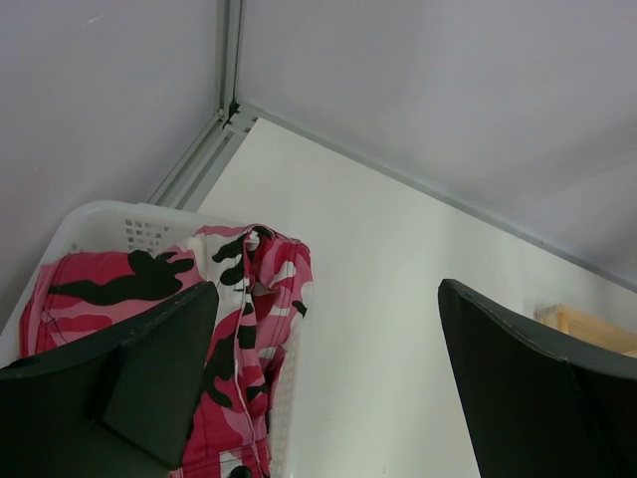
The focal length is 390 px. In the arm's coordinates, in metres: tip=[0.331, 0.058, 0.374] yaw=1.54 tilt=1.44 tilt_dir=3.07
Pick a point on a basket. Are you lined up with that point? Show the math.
Basket: pixel (103, 226)
Spot straight below the gripper: (252, 401)
Gap right in the image ≈ -0.176 m
Gap up in the image ≈ 0.168 m
Image right, in the arm's axes = (cos(yaw), sin(yaw)) = (cos(1.54), sin(1.54)) = (0.031, 1.000)
Image up, in the arm's axes = (-sin(yaw), cos(yaw)) = (-1.000, 0.031)
Move = gap right × image right + gap up × image up = -0.176 × (0.031, 1.000) + 0.168 × (-1.000, 0.031) = (-0.173, -0.171) m
Target = tip + move = (0.331, 0.058) + (-0.173, -0.171) = (0.158, -0.113) m
Length of the move = √((-0.173)² + (-0.171)²) = 0.243 m
Lined up (within 0.02 m)? 0.243 ≥ 0.02, so no
